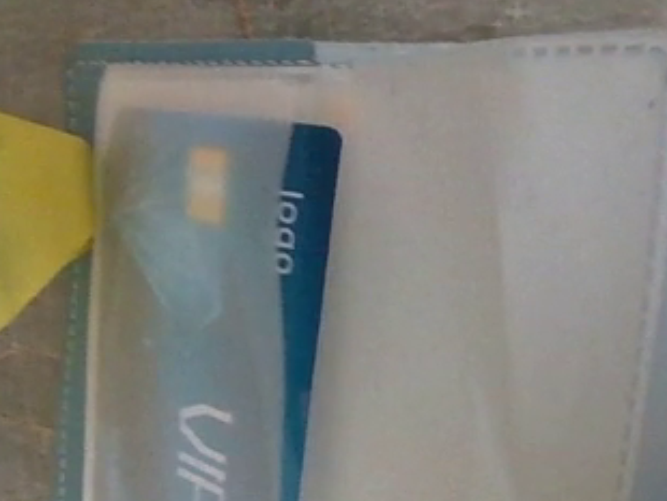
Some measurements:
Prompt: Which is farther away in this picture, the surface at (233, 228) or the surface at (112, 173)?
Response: the surface at (112, 173)

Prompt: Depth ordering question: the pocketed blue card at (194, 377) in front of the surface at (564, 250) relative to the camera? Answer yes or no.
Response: no

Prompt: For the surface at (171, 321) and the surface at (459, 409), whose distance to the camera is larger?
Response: the surface at (171, 321)

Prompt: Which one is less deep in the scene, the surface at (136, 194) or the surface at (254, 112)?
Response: the surface at (254, 112)

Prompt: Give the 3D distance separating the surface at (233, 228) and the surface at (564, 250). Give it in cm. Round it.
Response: roughly 5 cm

